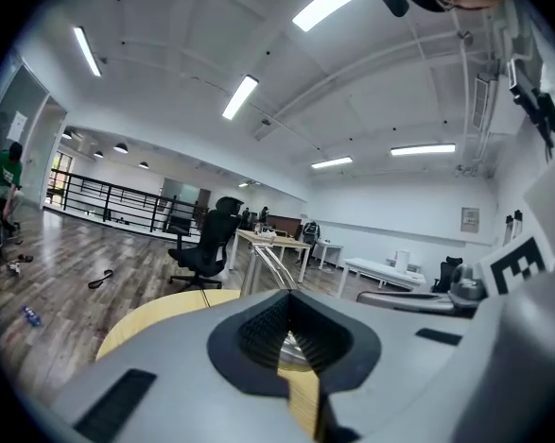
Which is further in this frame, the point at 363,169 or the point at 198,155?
the point at 363,169

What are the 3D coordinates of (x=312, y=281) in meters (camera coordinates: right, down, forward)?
(0.722, 1.281, 2.814)

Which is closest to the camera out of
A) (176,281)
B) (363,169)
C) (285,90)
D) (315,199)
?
(176,281)

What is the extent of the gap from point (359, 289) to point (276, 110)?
461.1 cm

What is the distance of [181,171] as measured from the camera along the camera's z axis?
19.215 feet

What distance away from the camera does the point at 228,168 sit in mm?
3849

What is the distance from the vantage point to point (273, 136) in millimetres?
3946

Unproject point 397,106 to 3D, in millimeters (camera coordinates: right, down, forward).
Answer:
(2158, -2127, 1633)

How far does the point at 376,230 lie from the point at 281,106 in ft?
13.64

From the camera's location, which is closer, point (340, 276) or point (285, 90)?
point (285, 90)

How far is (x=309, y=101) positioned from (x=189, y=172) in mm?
6088

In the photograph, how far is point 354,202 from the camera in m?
4.25

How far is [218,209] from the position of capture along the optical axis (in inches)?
51.49

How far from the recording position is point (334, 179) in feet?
16.31

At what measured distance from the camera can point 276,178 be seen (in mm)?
4772

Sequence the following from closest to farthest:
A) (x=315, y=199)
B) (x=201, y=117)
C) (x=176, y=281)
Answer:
1. (x=176, y=281)
2. (x=201, y=117)
3. (x=315, y=199)

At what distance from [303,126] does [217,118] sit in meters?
2.44

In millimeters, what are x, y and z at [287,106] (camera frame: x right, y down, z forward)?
(186, -2477, 2542)

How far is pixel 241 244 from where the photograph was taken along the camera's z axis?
498.0 cm

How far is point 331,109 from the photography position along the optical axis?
2.39 meters

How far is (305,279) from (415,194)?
11.891 ft

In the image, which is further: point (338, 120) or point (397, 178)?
point (397, 178)

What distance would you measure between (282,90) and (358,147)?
239.8cm
